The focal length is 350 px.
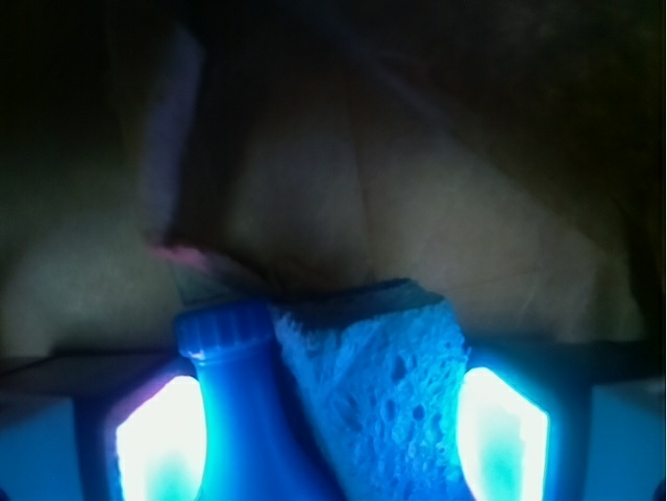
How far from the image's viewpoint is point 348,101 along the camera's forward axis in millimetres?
65

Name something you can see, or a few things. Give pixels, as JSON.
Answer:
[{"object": "sponge", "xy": [381, 402]}, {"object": "bottle", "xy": [239, 418]}]

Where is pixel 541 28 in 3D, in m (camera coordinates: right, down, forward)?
(0.049, -0.050, 0.069)

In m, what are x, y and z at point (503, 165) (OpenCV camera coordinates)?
(0.039, -0.019, 0.070)

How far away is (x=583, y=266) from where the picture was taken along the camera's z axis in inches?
2.95

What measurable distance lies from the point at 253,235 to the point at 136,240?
0.072 ft

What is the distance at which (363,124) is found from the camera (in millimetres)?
66

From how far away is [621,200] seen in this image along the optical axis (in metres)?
0.08

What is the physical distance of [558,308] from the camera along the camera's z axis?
7.5cm

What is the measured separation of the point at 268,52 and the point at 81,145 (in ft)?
0.13

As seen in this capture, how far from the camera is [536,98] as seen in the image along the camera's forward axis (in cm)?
7.1

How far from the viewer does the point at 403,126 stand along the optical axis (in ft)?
0.22

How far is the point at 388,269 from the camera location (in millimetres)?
69

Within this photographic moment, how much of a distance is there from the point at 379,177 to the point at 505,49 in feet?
0.13
